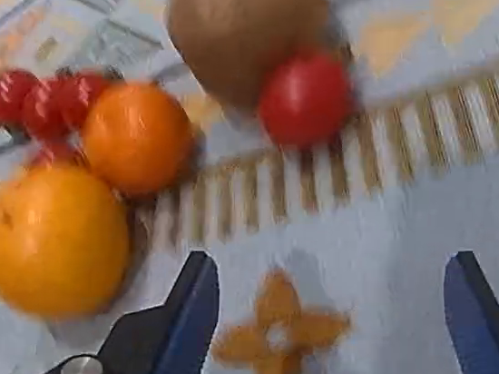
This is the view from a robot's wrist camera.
Operator: Judging by the image, how wide do you think the red cherry tomato at pixel (305,106) is?
Robot: 30 mm
Operator: Let me know the depth of the red cherry tomato at pixel (305,106).
Robot: 172 mm
Operator: From where this photo was taken, how far away is the tangerine at pixel (138,135)?
Robot: 186 mm
